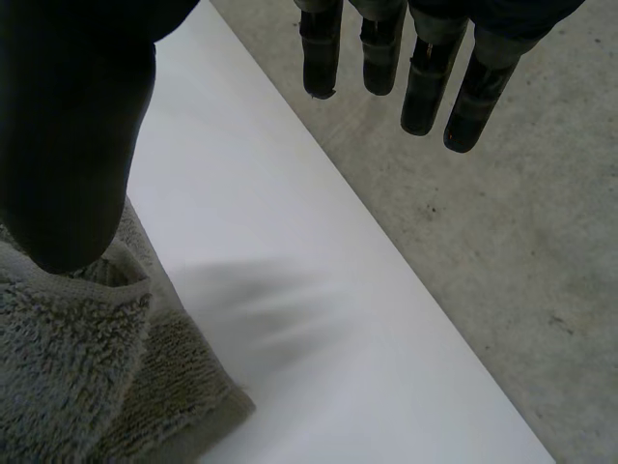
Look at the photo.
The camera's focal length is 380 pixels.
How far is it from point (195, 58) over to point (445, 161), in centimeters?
Best guess: 37.7 cm.
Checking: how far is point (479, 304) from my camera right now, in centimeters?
I'd estimate 50.8 cm.
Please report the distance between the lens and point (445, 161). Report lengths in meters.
Close to 0.533 m.
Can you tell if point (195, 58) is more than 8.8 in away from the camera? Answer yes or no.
yes
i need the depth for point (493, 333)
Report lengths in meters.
Point (493, 333) sits about 0.498 m away.
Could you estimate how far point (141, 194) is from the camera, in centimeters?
27.8 cm or so.
